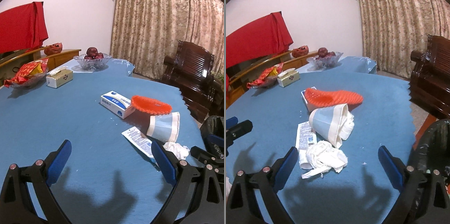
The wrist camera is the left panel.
Give your best guess for how wide the white-and-blue box near x=117, y=104 is. Report lengths in centimeters. 6
I'm curious how long the white-and-blue box near x=117, y=104 is. Report lengths in centimeters. 11
